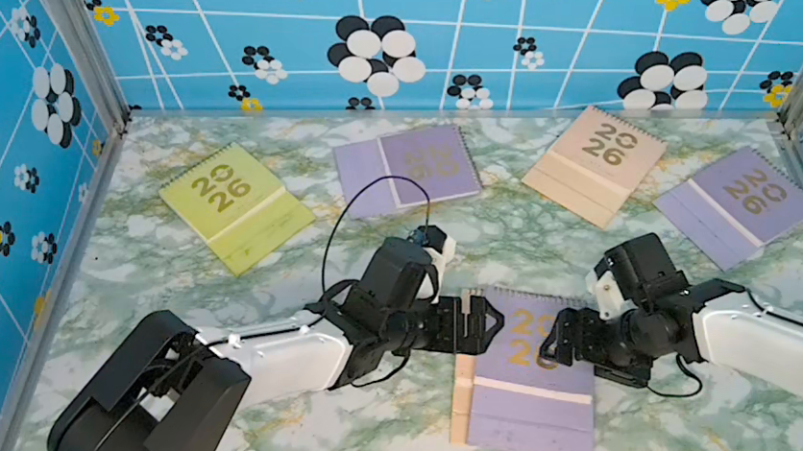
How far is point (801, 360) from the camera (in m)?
0.55
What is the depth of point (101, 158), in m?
1.23
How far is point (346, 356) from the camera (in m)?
0.66
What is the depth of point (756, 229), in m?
1.06
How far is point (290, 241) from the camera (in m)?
1.07
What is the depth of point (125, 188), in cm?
113.7
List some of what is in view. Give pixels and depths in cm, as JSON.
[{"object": "green desk calendar", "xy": [239, 209], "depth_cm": 109.4}]
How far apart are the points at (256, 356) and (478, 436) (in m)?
0.42
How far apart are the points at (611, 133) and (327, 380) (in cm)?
72.3
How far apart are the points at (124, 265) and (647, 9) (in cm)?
88.9
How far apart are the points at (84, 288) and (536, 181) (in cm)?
70.2
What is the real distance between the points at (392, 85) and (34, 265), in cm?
62.8
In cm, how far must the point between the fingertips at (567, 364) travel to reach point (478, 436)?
15.0
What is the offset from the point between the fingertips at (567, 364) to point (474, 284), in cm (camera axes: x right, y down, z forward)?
-11.1, -8.9, 9.7
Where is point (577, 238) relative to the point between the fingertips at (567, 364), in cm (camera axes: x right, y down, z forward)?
5.0, -15.0, 15.4
